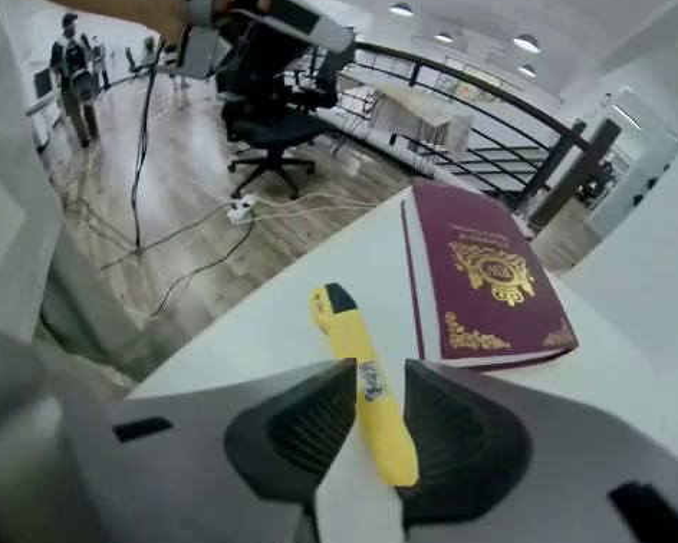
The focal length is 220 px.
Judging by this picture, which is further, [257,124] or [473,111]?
[473,111]

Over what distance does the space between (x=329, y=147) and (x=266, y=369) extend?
231.8cm

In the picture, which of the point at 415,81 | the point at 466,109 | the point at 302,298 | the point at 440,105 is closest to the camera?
the point at 302,298

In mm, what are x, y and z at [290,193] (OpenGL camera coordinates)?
(-360, 561, -1532)

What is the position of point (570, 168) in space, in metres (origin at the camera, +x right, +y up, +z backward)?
(1.817, 0.808, -1.016)

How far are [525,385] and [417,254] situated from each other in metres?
0.17

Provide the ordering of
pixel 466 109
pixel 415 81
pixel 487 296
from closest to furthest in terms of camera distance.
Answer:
1. pixel 487 296
2. pixel 466 109
3. pixel 415 81

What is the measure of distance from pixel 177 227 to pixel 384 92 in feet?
5.35

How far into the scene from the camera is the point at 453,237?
0.611 ft

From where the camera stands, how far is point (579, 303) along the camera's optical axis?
8.28 inches

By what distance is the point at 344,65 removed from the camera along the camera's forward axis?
158.9 cm

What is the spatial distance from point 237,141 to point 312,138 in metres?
0.46

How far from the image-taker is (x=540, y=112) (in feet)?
3.12

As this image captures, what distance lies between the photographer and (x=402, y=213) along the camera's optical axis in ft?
0.88

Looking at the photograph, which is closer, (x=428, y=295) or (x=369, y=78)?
(x=428, y=295)

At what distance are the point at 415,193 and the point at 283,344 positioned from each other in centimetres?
19.9

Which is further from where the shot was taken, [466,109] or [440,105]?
[466,109]

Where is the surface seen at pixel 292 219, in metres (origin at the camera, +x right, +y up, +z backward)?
(-0.308, 0.336, -1.398)

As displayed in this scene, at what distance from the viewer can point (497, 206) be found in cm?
23.9

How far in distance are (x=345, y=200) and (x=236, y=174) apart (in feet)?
2.98

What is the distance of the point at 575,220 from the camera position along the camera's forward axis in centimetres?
229.7

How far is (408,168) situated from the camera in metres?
2.03

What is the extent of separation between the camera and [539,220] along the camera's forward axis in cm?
142.5
